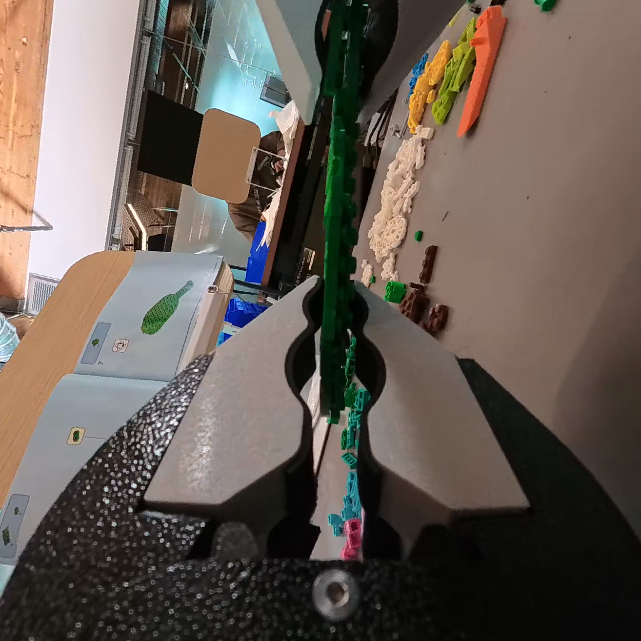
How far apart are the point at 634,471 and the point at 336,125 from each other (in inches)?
4.60

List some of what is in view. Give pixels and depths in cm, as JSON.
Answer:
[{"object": "open instruction booklet", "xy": [148, 324], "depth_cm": 48.7}, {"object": "long green brick-built plate", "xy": [340, 182], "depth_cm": 10.4}, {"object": "grey table", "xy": [624, 208], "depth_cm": 11.4}]

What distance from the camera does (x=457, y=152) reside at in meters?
0.250

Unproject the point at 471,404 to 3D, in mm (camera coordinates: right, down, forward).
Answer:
(32, 18, 81)

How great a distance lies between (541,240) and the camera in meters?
0.148

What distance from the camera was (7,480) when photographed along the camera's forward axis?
1.303 feet

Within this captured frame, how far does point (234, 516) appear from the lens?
0.064 metres

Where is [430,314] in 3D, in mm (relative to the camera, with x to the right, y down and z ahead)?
(64, -4, 225)

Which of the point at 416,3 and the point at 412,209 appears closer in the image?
the point at 416,3

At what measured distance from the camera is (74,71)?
3.457m

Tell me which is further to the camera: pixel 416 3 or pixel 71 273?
pixel 71 273

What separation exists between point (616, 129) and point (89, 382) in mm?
490

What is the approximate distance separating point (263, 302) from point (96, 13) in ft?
10.986

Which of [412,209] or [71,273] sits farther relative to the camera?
[71,273]

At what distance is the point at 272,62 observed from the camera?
3673mm

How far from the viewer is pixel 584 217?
0.423 feet

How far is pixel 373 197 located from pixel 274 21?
1.292ft

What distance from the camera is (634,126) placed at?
4.61 inches
